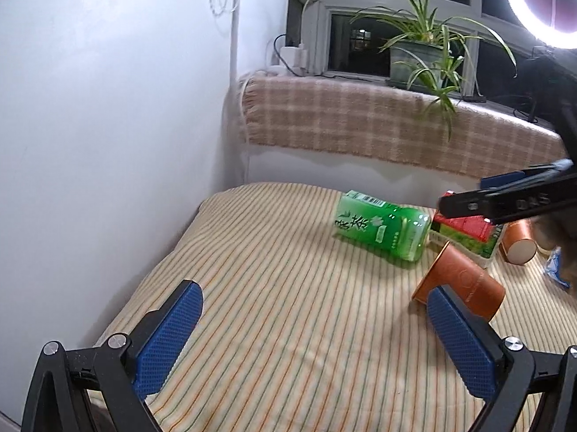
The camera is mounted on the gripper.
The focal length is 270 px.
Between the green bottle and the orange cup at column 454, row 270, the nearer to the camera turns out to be the orange cup.
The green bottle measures 5.8 centimetres across.
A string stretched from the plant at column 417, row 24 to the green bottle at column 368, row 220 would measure 47.4 centimetres.
